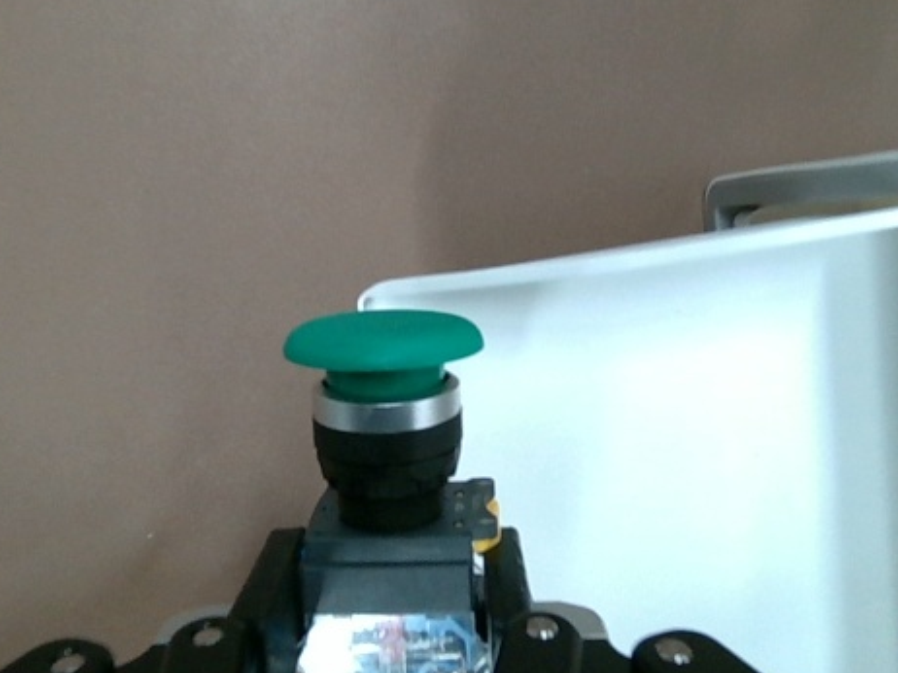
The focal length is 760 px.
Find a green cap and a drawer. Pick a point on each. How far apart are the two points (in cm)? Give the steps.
Green cap: pixel (383, 339), depth ≈ 14.0 cm
Drawer: pixel (690, 407), depth ≈ 26.7 cm
Offset in the image plane ≈ 10.4 cm
Depth offset = 26.7 - 14.0 = 12.7 cm
Total distance = sqrt(offset in the image plane^2 + depth offset^2) = sqrt(10.4^2 + 12.7^2) = 16.4 cm
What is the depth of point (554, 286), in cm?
25.3
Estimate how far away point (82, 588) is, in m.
0.334
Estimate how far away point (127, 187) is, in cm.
31.7
